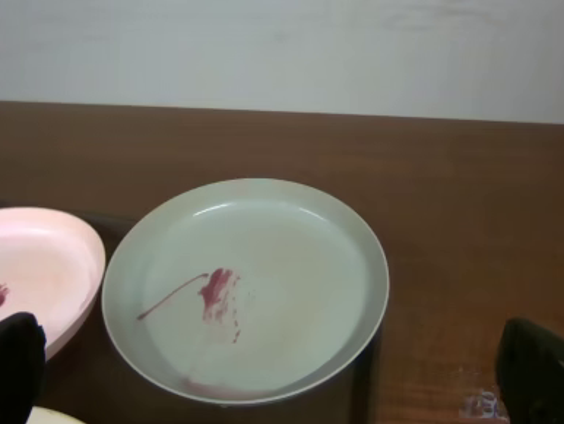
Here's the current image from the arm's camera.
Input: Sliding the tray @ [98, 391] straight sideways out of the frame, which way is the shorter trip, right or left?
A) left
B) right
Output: A) left
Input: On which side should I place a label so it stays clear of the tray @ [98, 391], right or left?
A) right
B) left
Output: A) right
